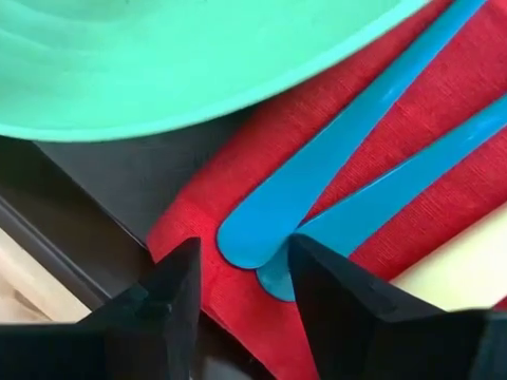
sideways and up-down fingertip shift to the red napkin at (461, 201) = Right: 0.058 metres / up: 0.020 metres.
